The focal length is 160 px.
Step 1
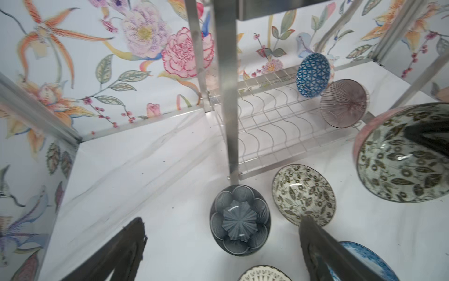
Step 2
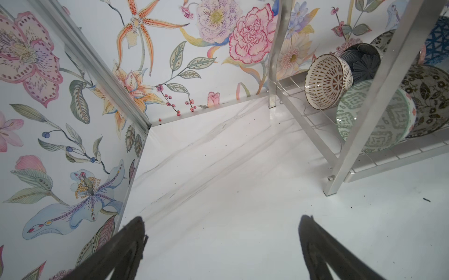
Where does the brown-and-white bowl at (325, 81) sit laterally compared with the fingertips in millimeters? Right 251 mm.
